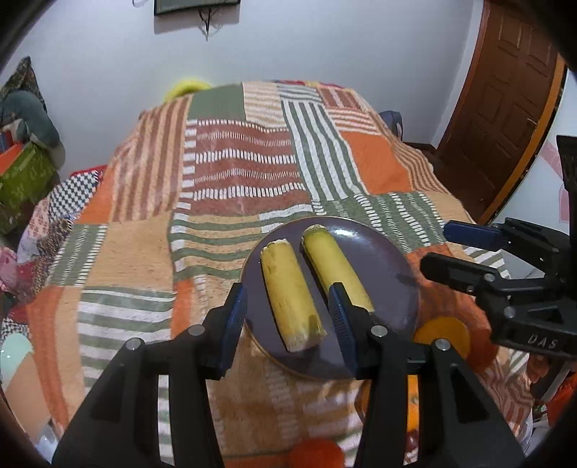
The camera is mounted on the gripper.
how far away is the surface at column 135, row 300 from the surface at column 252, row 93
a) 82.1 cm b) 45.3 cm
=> b
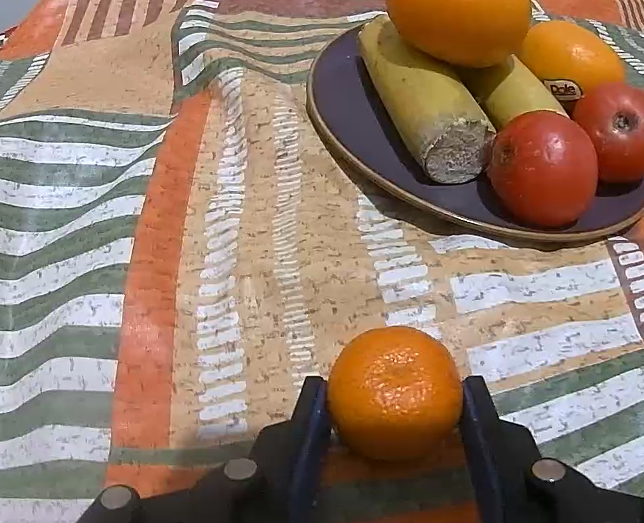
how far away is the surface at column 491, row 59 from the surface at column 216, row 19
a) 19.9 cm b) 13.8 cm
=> a
